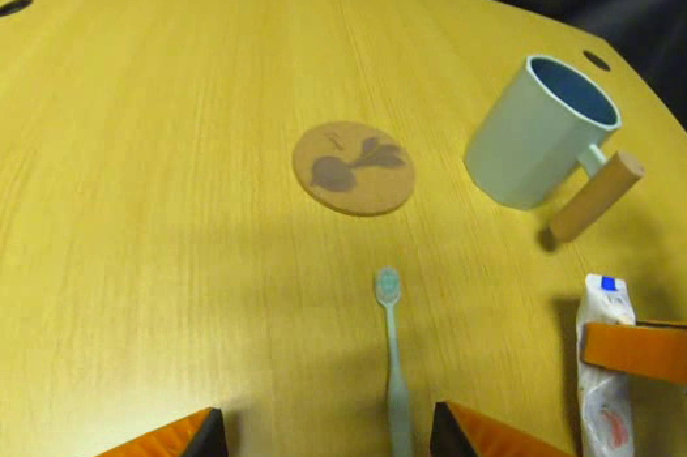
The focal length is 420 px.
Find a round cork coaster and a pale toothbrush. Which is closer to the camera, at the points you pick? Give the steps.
Round cork coaster: at (354, 170), depth: about 27.1 cm
Pale toothbrush: at (389, 287), depth: about 22.5 cm
Compare the depths: 22.5 < 27.1
Closer to the camera: pale toothbrush
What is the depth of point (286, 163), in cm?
26.6
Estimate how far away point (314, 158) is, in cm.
27.0
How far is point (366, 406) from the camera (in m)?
0.19
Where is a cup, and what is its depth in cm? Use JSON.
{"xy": [551, 118], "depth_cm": 20.8}
